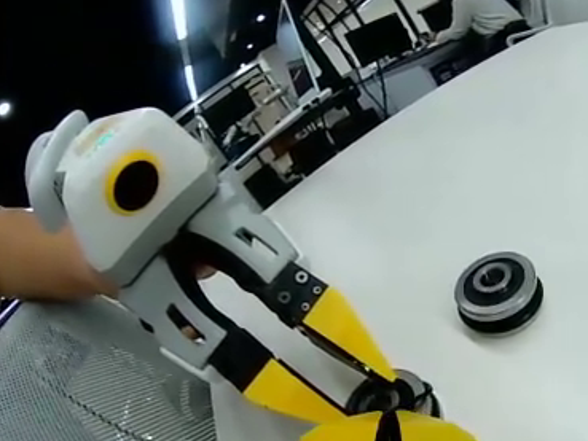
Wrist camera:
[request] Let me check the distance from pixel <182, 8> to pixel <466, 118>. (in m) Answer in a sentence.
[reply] The Euclidean distance from pixel <182, 8> to pixel <466, 118> measures 3.079 m.
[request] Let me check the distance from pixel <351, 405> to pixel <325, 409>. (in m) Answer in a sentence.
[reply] The Euclidean distance from pixel <351, 405> to pixel <325, 409> measures 0.020 m.
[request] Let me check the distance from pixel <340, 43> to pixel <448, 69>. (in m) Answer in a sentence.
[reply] The Euclidean distance from pixel <340, 43> to pixel <448, 69> measures 3.036 m.
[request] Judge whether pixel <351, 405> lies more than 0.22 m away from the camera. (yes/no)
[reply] no
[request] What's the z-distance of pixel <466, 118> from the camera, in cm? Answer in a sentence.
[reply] Pixel <466, 118> is at a depth of 39.8 cm.
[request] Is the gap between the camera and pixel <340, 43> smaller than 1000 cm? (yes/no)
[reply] yes
